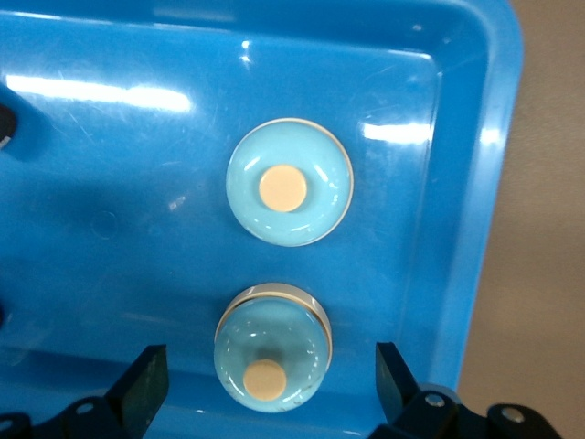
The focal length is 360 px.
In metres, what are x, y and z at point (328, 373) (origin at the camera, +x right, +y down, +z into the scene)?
(0.020, 0.088, 0.204)

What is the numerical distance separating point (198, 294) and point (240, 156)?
0.291 ft

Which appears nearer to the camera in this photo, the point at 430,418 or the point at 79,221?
the point at 430,418

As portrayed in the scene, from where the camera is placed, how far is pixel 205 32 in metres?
0.177

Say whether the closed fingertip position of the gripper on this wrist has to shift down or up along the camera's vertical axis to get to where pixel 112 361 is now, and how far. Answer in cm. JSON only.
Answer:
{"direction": "down", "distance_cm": 2.5}

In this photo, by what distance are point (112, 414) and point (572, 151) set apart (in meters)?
0.227

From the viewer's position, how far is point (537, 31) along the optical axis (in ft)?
0.557

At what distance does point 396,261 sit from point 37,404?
22.2 cm

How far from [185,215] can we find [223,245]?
0.027m

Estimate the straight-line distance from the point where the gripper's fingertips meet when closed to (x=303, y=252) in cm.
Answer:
5.3

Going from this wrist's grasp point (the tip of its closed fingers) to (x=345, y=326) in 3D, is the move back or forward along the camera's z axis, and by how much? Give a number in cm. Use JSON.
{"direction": "forward", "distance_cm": 3.3}

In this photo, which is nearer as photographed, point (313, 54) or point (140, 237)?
point (313, 54)

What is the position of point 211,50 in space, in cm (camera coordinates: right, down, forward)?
(-4.2, -8.6, 17.9)

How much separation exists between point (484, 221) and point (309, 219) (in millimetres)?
77

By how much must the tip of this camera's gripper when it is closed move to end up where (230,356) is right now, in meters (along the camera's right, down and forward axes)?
(-0.019, 0.004, 0.003)

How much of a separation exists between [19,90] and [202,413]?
205mm

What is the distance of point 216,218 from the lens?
0.192 m

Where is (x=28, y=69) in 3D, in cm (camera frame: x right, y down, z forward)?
(-14.1, -8.0, 18.6)

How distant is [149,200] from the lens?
0.193 metres

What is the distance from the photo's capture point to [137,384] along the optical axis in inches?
4.74

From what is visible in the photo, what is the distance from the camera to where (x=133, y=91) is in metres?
0.184

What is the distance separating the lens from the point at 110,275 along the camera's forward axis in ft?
0.660

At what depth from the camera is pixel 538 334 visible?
0.193 m

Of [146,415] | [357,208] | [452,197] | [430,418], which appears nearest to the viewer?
[430,418]

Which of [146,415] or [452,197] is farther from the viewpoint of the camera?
[452,197]

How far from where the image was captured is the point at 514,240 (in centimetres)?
18.6

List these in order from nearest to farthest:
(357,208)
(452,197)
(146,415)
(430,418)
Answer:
(430,418) → (146,415) → (452,197) → (357,208)
